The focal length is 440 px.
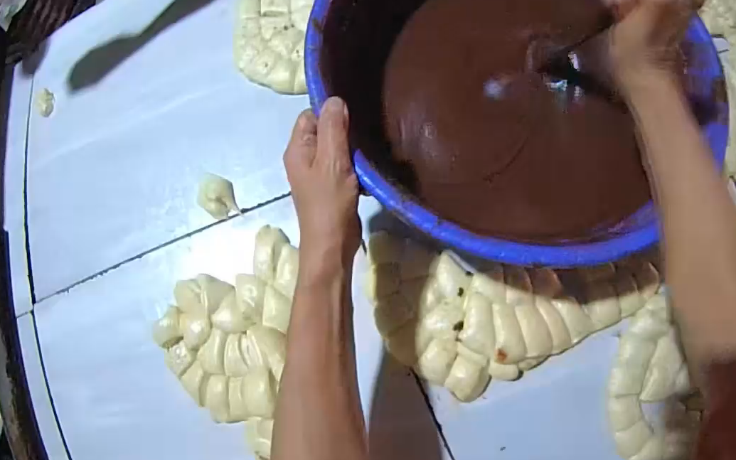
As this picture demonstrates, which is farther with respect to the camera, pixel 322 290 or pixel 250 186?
pixel 250 186

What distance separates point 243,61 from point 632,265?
0.54 m

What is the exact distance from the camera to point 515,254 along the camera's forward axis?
31.3 centimetres

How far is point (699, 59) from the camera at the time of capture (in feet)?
1.10

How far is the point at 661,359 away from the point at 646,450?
111 millimetres

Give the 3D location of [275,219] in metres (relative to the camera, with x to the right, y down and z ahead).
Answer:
(-0.105, -0.011, 0.490)

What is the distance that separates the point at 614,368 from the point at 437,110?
0.34 meters

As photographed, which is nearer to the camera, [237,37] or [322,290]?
[322,290]

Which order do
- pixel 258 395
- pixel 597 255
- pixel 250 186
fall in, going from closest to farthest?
pixel 597 255, pixel 258 395, pixel 250 186

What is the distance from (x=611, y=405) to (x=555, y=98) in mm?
354

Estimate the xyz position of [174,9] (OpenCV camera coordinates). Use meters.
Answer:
(-0.318, -0.333, 0.577)

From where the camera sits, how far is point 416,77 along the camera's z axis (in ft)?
1.50

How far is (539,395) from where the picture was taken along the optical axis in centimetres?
41.6

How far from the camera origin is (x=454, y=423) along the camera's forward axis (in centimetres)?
42.0

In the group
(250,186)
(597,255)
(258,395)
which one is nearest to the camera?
(597,255)

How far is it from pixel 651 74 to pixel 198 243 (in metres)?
0.48

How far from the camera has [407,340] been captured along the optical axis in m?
0.43

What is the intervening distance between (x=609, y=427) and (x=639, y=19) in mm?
407

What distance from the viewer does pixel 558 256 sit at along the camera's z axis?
308 millimetres

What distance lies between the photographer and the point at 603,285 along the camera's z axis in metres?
0.42

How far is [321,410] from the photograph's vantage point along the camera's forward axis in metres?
0.30

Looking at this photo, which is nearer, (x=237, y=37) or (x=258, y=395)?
(x=258, y=395)

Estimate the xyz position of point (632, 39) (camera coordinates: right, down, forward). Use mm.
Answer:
(177, -130, 236)
